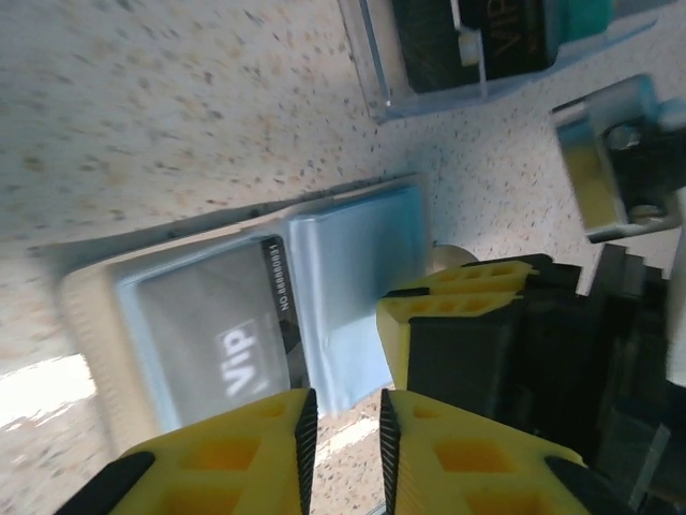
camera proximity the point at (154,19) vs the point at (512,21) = point at (154,19)
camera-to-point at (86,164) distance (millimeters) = 121
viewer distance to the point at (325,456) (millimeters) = 211
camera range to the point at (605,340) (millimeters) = 127
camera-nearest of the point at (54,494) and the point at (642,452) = point at (642,452)
